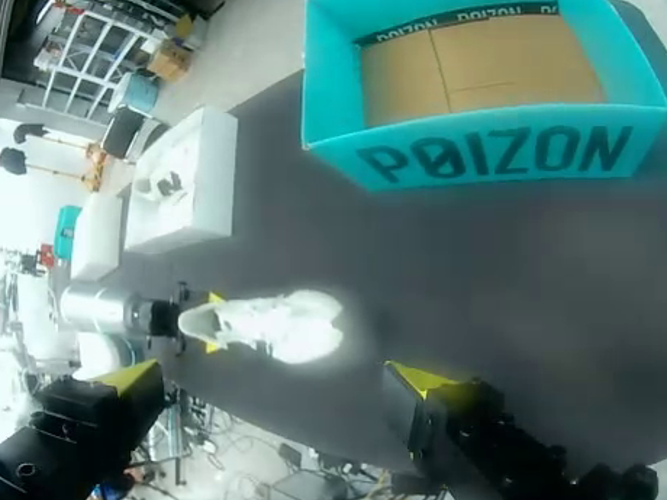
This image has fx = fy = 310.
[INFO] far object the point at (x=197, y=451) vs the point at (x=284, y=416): The point at (x=197, y=451).
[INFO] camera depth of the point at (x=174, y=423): 1.68 m.
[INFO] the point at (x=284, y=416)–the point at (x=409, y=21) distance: 0.70 m.
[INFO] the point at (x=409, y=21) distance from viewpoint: 0.39 m.
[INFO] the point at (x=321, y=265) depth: 0.48 m.
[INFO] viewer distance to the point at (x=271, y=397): 0.49 m.
